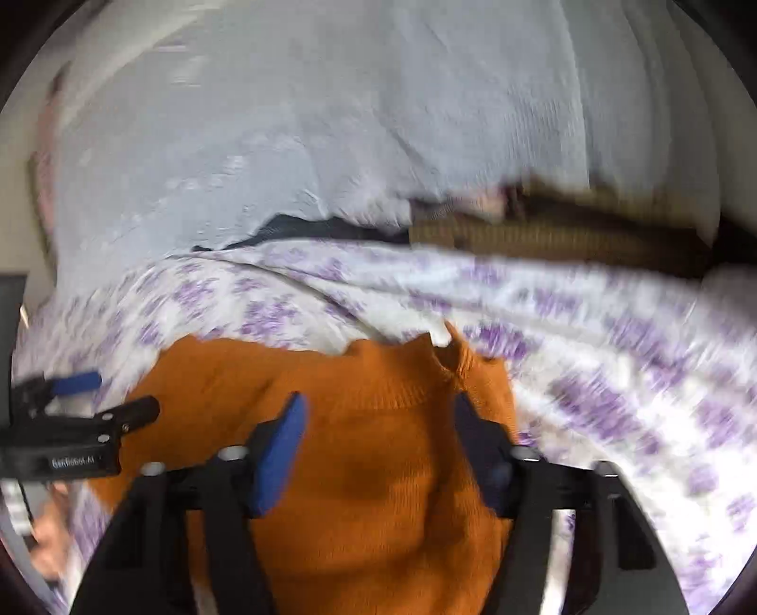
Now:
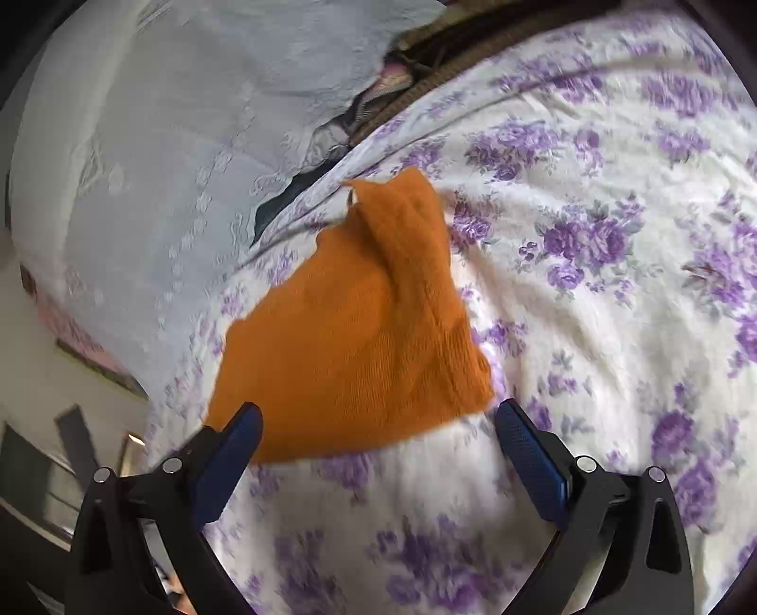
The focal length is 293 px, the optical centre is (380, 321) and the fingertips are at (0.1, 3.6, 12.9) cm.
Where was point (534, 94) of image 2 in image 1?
[629, 362]
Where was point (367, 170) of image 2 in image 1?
[438, 304]
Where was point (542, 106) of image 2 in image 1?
[628, 380]
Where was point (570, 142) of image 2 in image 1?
[636, 439]
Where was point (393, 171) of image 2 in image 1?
[467, 331]
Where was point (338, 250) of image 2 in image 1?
[378, 385]
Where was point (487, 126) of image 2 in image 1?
[578, 362]
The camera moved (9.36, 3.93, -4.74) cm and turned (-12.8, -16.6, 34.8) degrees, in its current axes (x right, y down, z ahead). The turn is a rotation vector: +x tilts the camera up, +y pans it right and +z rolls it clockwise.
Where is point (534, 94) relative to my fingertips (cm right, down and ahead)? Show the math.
In image 1: (629, 362)
Lens distortion: too large to triangulate
Estimated depth ~ 14.2 cm
Right of the camera ~ 11.3 cm
Down from the camera ~ -16.6 cm
Offset = (right, down, depth) - fingertips = (11.3, -16.6, 14.2) - (0.1, 3.6, 12.9) = (11.2, -20.2, 1.3) cm
Would the fingertips close on that exact spot? no
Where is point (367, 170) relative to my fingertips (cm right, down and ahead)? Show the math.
In image 1: (438, 304)
Lens distortion: small
With the camera's turn undone = (438, 304) rotated by (12.8, 16.6, -34.8) degrees = (489, 172)
Disparity in x = 489 - 367 = 122 px
Pixels from centre = 489 - 380 = 109 px
Depth = (focal length * move right - pixels from centre * move ahead) / disparity = (293 * 9.36 - 109 * (-4.74)) / 122 = (2742.48 - (-516.66)) / 122 = 3259.14 / 122 = 26.7 cm
Right of the camera ~ -1.3 cm
Down from the camera ~ -15.3 cm
Offset = (right, down, depth) - fingertips = (-1.3, -15.3, 26.7) - (0.1, 3.6, 12.9) = (-1.4, -18.9, 13.8) cm
Would the fingertips close on that exact spot? no
